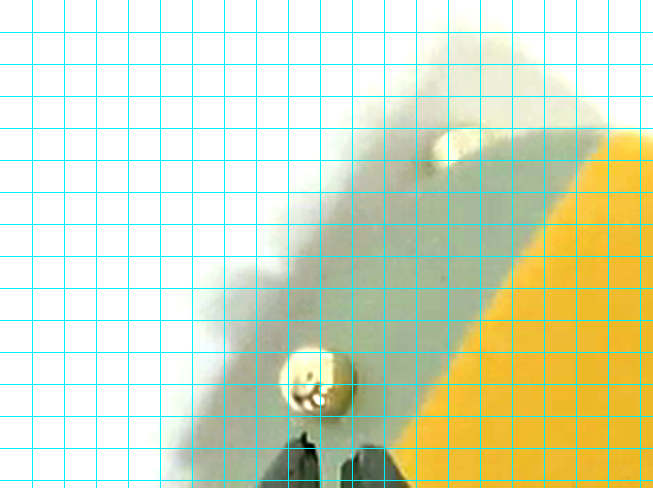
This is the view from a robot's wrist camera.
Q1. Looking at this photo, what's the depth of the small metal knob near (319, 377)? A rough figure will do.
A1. 32 centimeters

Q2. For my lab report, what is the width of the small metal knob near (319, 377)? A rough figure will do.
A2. 2 centimeters

